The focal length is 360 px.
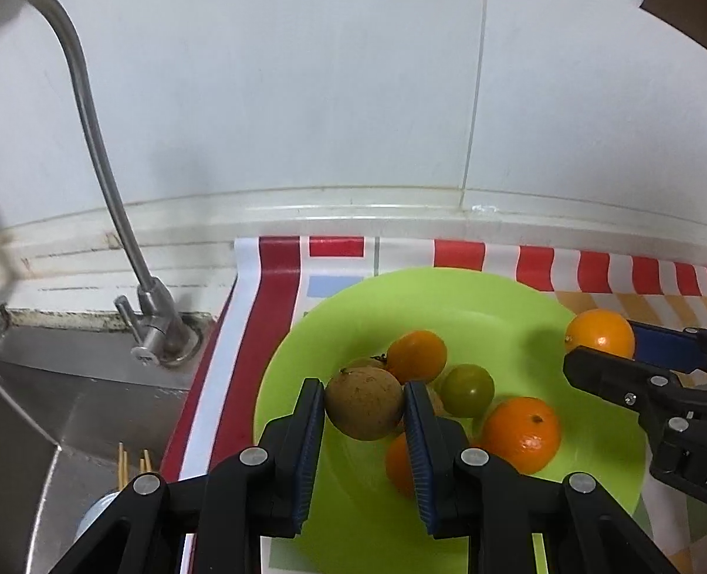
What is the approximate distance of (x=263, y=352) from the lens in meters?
0.224

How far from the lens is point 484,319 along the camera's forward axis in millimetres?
227

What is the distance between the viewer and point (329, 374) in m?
0.194

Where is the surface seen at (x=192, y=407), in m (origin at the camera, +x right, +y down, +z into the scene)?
(-0.097, 0.071, 0.191)

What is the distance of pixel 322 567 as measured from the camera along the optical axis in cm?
11.1

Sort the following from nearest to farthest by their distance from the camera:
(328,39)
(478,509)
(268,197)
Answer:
(478,509) → (328,39) → (268,197)

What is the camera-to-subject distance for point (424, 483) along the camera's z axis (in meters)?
0.078

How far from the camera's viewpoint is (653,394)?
84mm

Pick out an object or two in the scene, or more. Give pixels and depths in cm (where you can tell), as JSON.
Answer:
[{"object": "curved tap", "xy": [91, 135], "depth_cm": 13.3}, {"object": "green fruit", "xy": [465, 390], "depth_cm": 17.0}, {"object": "round brown fruit", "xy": [364, 404], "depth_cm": 11.2}, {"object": "steel sink", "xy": [3, 457]}, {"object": "green plate", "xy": [367, 545], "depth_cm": 12.3}, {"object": "white tiled wall", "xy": [337, 105], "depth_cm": 22.2}]

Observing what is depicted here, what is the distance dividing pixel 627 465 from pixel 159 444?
27.3 centimetres

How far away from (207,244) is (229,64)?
143mm

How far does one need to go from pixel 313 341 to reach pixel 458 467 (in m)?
0.140

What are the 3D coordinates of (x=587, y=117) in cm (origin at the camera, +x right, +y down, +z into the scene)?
(17.7, -13.2, 21.1)

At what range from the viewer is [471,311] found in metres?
0.231

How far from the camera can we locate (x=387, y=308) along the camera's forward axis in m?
0.230

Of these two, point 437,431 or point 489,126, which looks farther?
point 489,126

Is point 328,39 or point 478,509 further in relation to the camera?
point 328,39

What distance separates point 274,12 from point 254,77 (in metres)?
0.048
